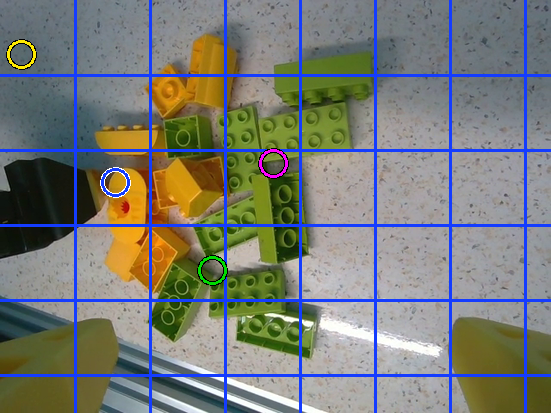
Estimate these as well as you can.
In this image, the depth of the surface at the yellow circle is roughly 13in.
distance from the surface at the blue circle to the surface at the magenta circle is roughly 5in
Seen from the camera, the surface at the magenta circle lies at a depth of 10in.
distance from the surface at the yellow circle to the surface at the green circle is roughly 12in
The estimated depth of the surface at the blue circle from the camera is 11in.
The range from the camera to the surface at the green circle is 11in.
